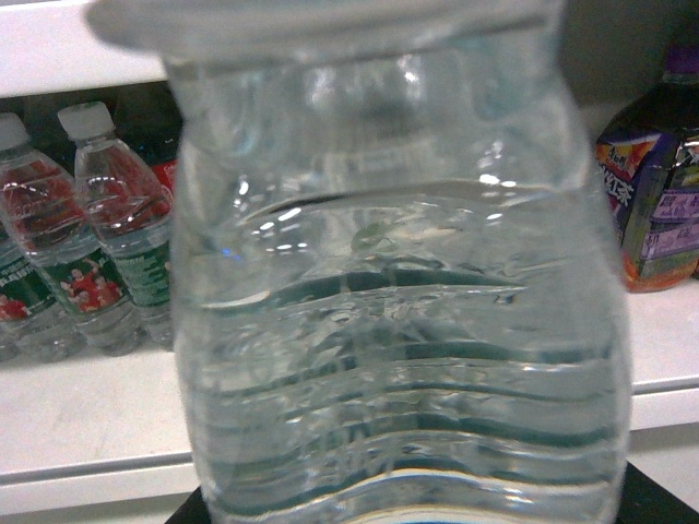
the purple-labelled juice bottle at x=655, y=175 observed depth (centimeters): 36
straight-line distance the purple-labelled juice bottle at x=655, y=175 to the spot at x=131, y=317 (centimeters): 47
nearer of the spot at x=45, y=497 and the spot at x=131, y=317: spot at x=45, y=497
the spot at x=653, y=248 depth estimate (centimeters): 38
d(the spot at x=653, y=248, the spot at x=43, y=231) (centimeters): 51
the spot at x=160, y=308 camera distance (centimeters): 38
